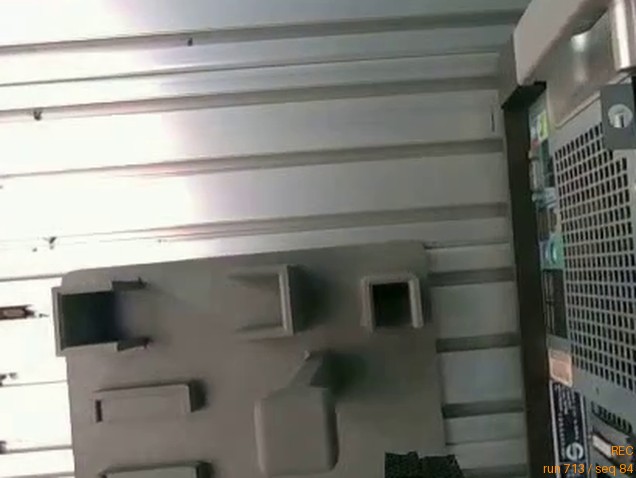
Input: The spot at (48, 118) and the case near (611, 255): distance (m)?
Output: 0.334
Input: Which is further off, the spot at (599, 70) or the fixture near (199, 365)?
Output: fixture near (199, 365)
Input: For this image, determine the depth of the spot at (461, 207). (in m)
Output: 0.369
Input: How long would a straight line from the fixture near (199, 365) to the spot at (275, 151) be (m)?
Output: 0.135
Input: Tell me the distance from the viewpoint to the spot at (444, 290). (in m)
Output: 0.367
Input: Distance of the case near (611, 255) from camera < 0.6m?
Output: yes
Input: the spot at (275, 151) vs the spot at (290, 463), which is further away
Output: spot at (275, 151)
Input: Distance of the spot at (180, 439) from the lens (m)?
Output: 0.366
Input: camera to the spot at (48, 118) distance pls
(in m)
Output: 0.396
